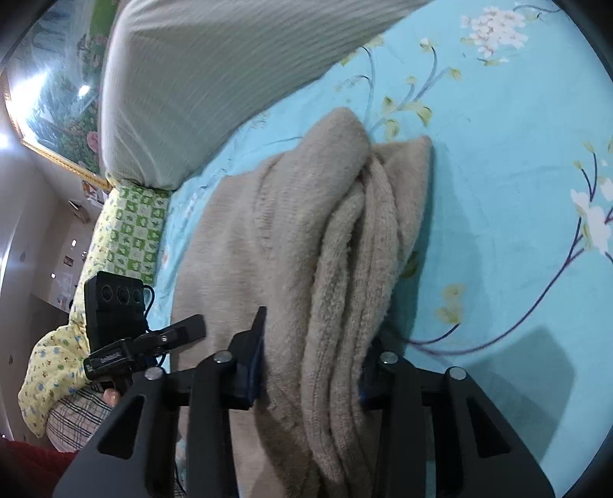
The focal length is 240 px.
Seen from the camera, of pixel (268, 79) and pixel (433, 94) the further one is pixel (268, 79).
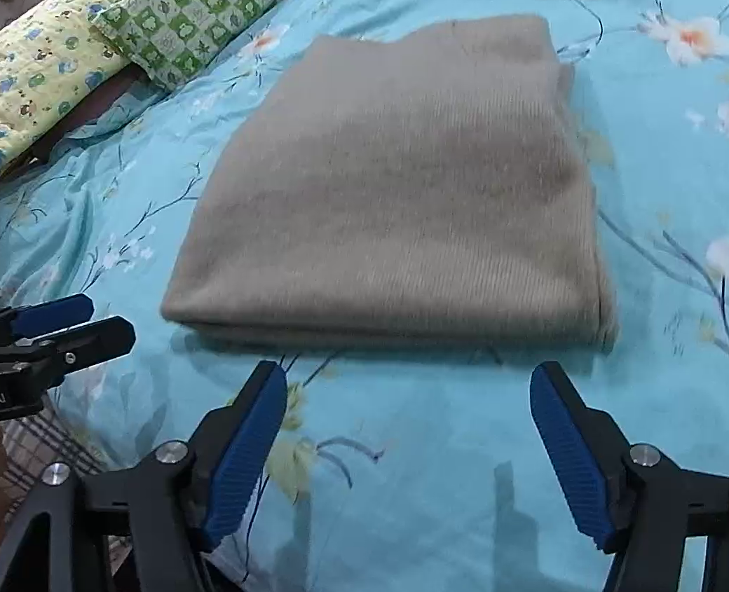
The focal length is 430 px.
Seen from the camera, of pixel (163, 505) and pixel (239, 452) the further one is pixel (239, 452).
